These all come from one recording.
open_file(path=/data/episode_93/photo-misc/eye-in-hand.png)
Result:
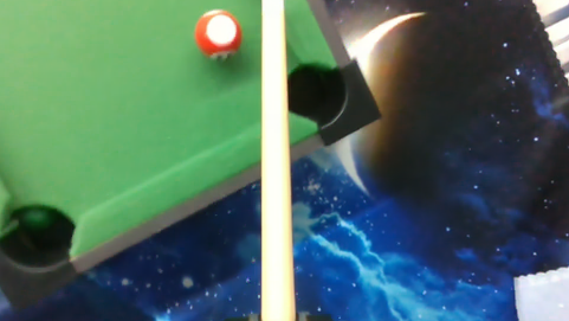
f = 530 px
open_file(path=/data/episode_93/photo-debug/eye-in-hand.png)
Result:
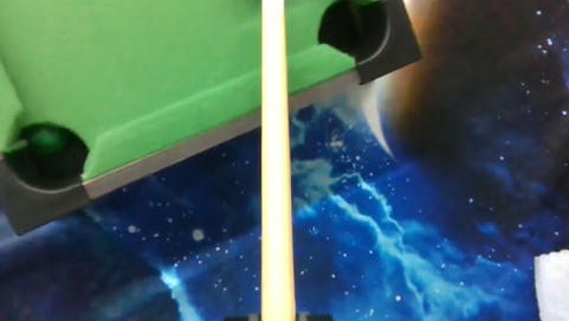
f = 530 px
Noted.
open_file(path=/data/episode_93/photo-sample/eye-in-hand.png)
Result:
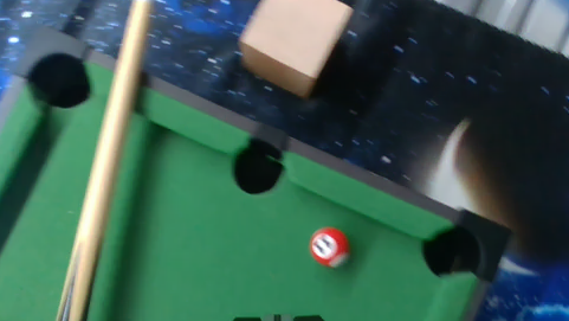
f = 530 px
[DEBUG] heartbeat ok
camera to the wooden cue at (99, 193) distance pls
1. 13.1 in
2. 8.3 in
1.
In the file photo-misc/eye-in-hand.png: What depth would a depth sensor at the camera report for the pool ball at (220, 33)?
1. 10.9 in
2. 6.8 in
1.
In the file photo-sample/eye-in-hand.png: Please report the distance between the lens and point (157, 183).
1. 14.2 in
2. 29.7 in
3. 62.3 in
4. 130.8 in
1.
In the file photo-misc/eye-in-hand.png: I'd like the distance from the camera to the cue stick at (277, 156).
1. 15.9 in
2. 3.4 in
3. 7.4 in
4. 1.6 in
3.
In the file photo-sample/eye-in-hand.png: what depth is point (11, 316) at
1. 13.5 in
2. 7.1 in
1.
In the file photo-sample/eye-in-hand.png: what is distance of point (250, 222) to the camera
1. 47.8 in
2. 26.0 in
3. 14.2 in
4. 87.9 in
3.
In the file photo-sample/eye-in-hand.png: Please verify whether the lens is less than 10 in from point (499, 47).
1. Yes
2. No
2.
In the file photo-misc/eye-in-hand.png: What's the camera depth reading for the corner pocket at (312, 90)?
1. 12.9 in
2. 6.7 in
1.
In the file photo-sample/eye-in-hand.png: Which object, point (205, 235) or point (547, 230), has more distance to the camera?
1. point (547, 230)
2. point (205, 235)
1.
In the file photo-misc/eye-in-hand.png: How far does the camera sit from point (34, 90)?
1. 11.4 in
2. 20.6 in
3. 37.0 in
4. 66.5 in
1.
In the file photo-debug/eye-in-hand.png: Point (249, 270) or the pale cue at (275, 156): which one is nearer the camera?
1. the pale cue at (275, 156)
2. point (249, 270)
1.
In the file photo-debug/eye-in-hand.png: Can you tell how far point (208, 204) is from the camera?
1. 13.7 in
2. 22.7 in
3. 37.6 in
1.
